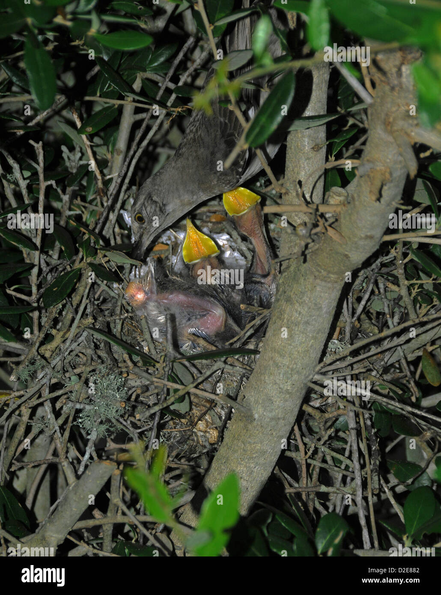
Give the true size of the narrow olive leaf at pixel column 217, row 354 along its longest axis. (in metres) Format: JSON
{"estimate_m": 0.051}
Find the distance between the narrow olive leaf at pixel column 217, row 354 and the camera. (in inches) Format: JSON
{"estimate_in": 14.5}
